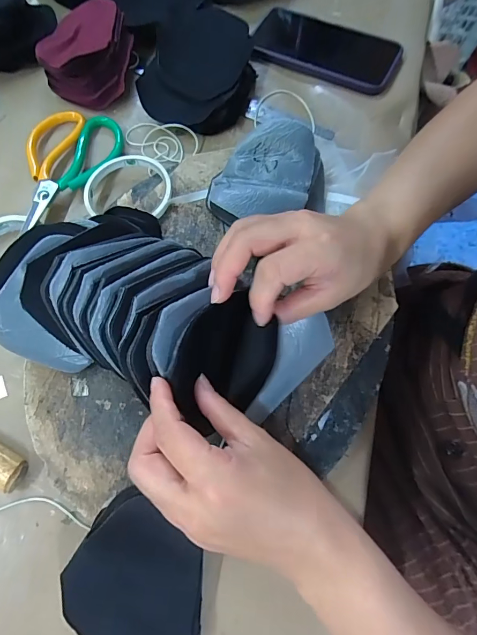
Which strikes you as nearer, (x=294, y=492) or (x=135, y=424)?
(x=294, y=492)

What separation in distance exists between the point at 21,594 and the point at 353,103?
0.54m

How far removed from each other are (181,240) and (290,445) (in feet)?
0.65

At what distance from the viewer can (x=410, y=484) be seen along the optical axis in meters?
0.40

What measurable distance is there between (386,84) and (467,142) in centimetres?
16.3

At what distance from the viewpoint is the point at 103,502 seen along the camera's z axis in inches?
11.09

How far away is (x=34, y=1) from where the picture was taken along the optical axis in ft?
1.35

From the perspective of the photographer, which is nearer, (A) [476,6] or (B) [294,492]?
(B) [294,492]

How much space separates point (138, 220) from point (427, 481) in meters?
0.35

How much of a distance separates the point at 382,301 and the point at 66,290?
25.7cm

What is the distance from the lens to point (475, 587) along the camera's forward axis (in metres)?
0.37

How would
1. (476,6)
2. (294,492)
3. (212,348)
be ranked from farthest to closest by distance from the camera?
(476,6) > (212,348) > (294,492)

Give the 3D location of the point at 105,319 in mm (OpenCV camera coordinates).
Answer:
(-92, 0, 248)

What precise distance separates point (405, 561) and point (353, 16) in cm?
58.2

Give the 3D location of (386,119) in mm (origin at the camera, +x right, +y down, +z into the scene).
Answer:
(153, -214, 417)

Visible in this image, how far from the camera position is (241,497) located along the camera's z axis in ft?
0.65

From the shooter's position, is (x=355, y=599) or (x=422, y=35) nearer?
(x=355, y=599)

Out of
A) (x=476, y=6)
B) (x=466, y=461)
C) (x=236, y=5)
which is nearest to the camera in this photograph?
(x=466, y=461)

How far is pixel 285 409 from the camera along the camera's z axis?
1.022 ft

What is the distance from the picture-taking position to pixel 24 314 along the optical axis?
27.2cm

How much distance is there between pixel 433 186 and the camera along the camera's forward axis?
30.5 cm

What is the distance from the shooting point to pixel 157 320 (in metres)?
0.24

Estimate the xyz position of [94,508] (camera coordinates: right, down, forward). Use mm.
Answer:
(-109, 140, 280)
